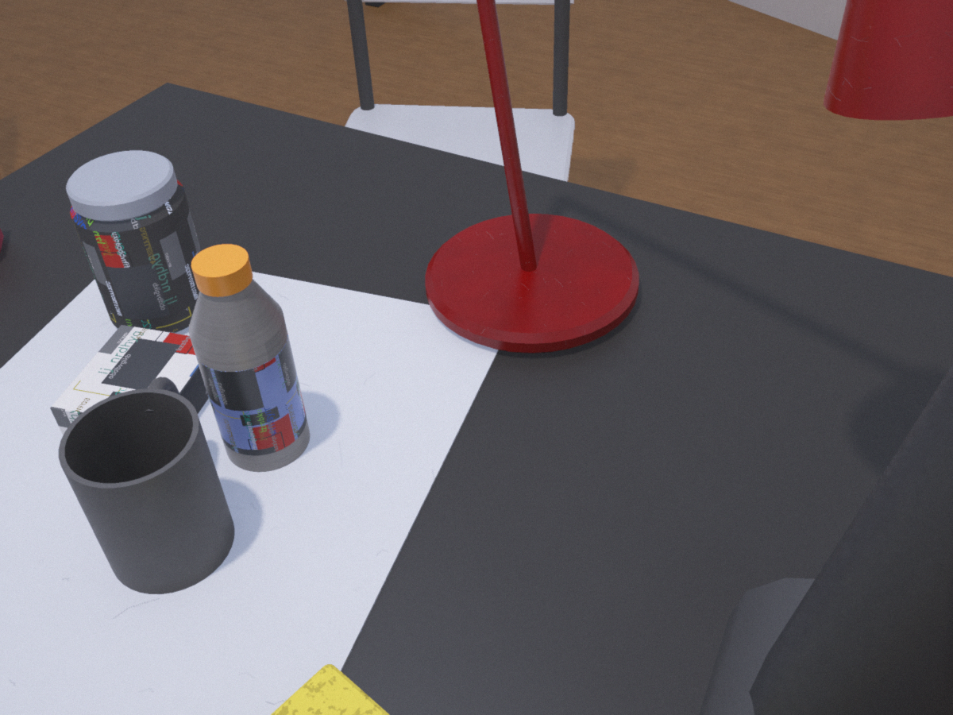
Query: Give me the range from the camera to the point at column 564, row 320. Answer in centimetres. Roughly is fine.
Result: about 64cm
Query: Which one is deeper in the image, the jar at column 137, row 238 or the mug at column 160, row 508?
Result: the jar
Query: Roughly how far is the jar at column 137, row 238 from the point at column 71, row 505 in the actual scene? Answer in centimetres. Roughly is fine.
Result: about 18cm
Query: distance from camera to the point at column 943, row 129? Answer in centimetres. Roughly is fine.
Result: about 262cm
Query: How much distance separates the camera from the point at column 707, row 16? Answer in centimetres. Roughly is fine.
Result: about 328cm
